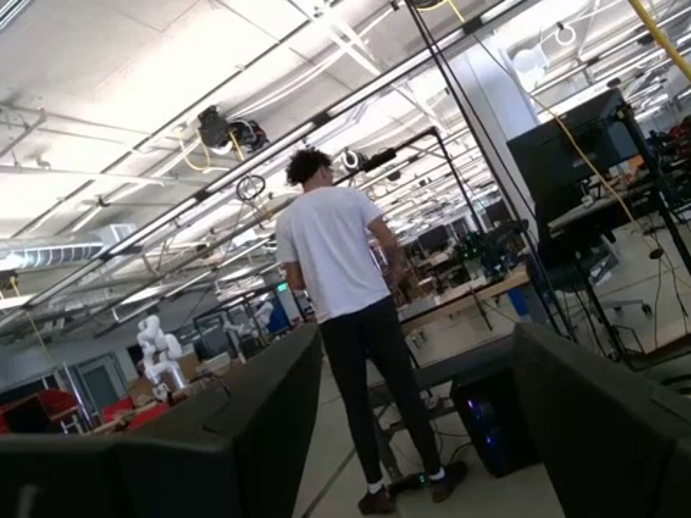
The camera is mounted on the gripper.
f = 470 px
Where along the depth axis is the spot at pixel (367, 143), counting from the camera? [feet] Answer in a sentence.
In camera coordinates, the spot at pixel (367, 143) has a depth of 13.6 ft.
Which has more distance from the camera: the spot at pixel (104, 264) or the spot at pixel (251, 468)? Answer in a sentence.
Comparing how far the spot at pixel (251, 468) and the spot at pixel (104, 264) are from the camera, the farther is the spot at pixel (104, 264).
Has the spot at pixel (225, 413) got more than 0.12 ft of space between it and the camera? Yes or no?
Yes
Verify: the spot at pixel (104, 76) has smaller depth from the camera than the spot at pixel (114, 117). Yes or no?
Yes
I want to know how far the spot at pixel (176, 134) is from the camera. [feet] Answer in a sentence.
The depth at the spot at pixel (176, 134) is 13.7 ft.
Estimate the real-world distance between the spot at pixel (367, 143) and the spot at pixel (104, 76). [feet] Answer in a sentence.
The actual distance between the spot at pixel (367, 143) and the spot at pixel (104, 76) is close to 6.8 ft.
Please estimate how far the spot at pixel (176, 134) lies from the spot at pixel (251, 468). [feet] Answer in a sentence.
The real-world distance between the spot at pixel (176, 134) and the spot at pixel (251, 468) is approximately 14.7 ft.
